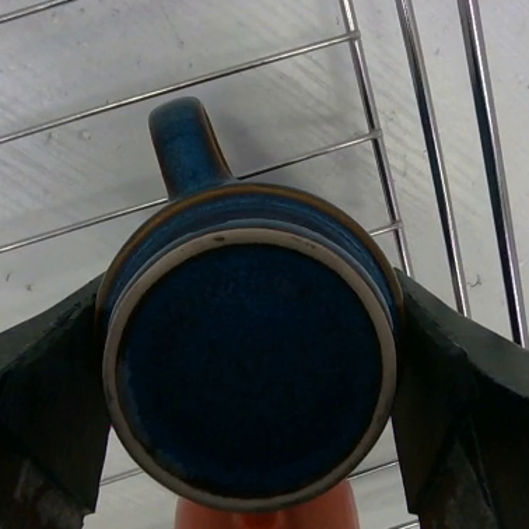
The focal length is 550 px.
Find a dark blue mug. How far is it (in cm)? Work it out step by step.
Location: (249, 305)
Endpoints: (200, 503), (292, 188)
Size in pixels = √((292 - 200)² + (503 - 188)²) = 328 px
Actual size ≈ 6.1 cm
Distance = focal length × actual size / size in pixels = 550 × 6.1 / 328 = 10.2 cm
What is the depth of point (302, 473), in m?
0.100
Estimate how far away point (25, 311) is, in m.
0.193
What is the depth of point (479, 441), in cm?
7.9
